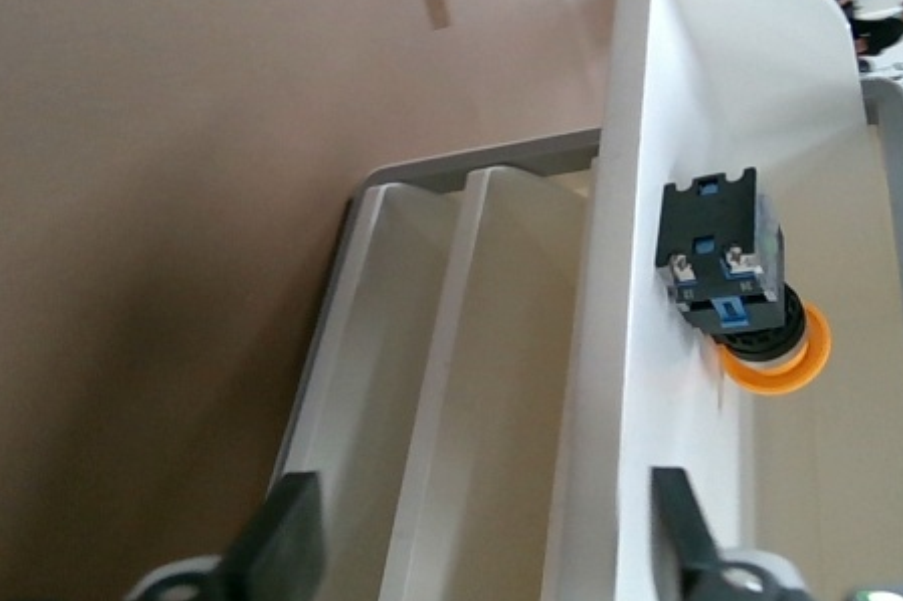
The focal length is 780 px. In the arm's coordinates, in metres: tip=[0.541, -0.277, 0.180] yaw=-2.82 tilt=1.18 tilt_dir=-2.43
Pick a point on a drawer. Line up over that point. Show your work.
Drawer: pixel (690, 119)
Going straight down, the gripper lands at: (488, 502)
Error right in the picture ≈ 0.115 m
Error up in the picture ≈ 0.125 m
Picture right, in the arm's axes = (cos(yaw), sin(yaw)) = (cos(-2.82), sin(-2.82)) = (-0.949, -0.316)
Picture up, in the arm's axes = (-sin(yaw), cos(yaw)) = (0.316, -0.949)
Move = error right × picture right + error up × picture up = 0.115 × (-0.949, -0.316) + 0.125 × (0.316, -0.949) = (-0.070, -0.155) m
Target = tip + move = (0.541, -0.277) + (-0.070, -0.155) = (0.471, -0.432) m
Distance to move = √((-0.070)² + (-0.155)²) = 0.170 m
Lined up already (within 0.02 m)? 0.170 ≥ 0.02, so no
